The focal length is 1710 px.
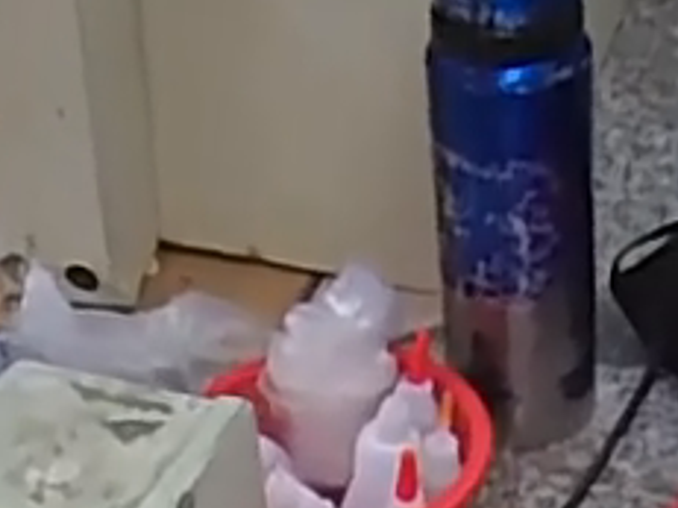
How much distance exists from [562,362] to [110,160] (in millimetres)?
287

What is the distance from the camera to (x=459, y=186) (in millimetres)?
849

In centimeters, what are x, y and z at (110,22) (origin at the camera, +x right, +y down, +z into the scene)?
(-12.7, -12.8, 94.3)

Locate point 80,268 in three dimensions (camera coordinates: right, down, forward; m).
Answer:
(-0.153, 0.009, 1.010)

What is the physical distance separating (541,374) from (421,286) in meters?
0.164

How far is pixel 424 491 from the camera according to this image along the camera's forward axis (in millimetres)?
803

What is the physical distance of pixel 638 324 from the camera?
96.8cm

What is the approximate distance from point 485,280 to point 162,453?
15.29 inches

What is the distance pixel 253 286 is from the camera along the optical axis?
3.515 feet

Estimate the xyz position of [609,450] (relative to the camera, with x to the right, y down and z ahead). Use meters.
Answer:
(0.139, 0.101, 0.887)

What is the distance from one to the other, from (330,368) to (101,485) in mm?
357

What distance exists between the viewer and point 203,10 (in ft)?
3.138

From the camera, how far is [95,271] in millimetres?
1011

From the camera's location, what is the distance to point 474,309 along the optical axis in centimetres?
87.4

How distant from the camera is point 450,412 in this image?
817 millimetres

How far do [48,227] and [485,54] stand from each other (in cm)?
31.9

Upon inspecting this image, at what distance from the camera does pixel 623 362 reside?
0.983 m
